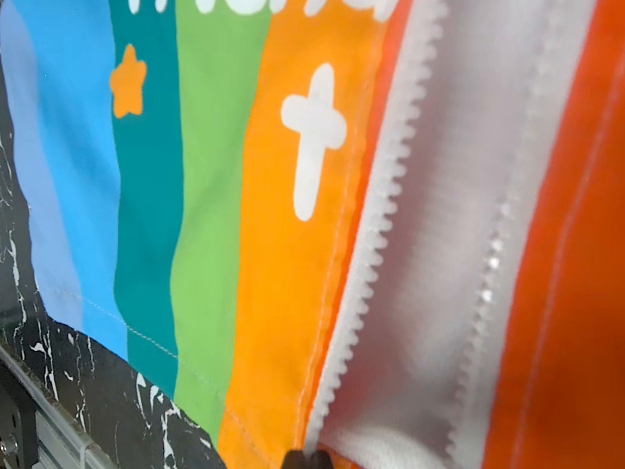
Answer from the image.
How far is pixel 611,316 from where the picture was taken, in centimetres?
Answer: 6.7 cm
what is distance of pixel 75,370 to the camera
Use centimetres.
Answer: 22.8 cm
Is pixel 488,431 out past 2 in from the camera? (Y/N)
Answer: Y
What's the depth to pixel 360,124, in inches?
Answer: 3.3 in
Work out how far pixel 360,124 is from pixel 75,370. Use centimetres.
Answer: 22.6 cm
